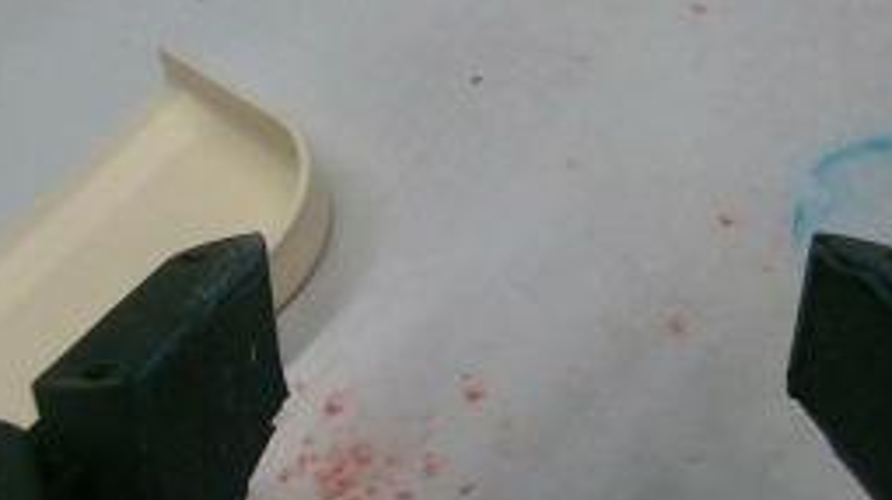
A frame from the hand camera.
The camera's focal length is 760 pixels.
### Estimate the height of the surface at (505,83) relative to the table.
Its height is 0.0 cm.

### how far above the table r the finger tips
The drop is 5.5 cm.

